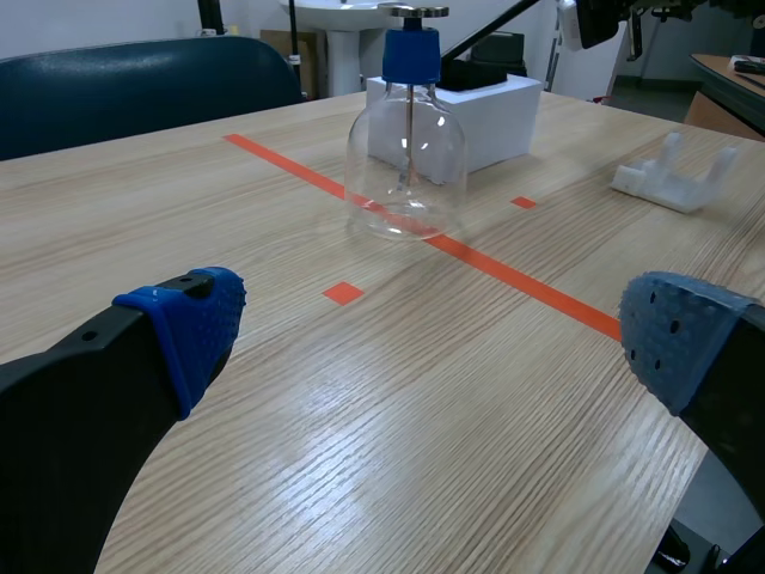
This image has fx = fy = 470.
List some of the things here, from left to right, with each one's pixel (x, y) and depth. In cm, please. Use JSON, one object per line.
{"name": "dark green chair", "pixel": [49, 102], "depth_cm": 53.7}
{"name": "cardboard box", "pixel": [307, 42], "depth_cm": 237.0}
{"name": "clear glass bottle", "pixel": [405, 177], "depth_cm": 31.8}
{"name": "white box", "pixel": [497, 122], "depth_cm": 47.4}
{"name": "white plastic bracket", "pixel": [654, 181], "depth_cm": 43.9}

